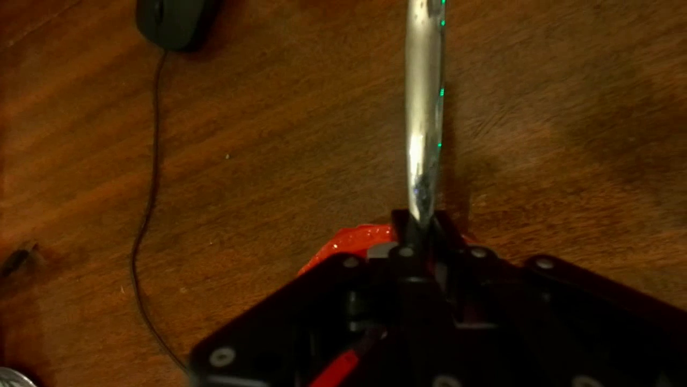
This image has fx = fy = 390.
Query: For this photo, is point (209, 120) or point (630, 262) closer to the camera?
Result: point (630, 262)
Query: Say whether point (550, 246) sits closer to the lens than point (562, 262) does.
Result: no
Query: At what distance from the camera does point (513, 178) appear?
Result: about 0.231 m
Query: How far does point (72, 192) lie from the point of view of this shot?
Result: about 0.329 m
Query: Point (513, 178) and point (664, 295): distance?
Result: about 0.098 m
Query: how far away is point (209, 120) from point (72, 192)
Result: about 0.143 m
